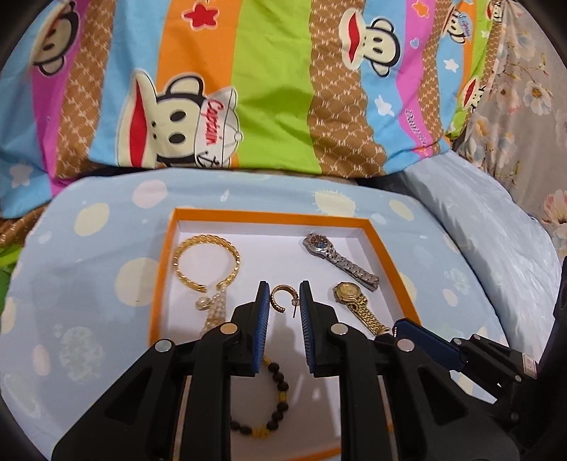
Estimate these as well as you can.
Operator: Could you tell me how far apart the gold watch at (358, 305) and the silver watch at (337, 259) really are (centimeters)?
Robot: 5.4
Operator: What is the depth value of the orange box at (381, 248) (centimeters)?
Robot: 21.4
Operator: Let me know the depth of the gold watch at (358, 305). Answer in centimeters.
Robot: 18.2
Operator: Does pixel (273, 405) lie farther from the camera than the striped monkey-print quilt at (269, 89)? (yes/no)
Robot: no
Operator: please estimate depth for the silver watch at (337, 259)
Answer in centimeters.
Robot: 21.8
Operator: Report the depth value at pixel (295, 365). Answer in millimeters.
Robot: 141
